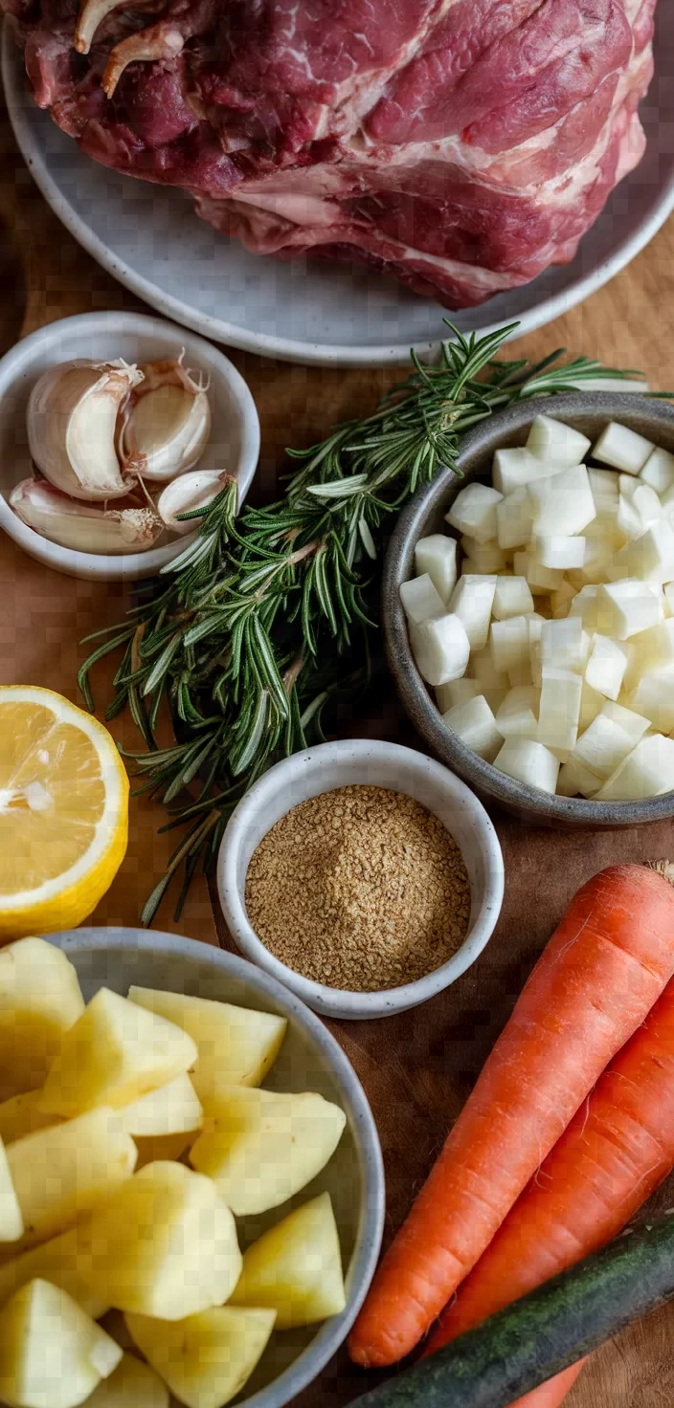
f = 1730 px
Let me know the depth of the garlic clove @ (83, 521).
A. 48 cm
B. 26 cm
A.
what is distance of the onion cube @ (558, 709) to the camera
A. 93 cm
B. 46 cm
B.
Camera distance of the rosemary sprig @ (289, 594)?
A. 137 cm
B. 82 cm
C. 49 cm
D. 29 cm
C.
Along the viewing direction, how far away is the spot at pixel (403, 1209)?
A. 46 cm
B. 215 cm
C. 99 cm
A.
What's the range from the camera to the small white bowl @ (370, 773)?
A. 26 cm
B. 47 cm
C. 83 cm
B.
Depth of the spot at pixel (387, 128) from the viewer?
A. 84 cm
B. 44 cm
B.
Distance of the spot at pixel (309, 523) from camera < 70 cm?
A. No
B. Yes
B.
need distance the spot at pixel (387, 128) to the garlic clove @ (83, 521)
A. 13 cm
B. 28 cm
A.
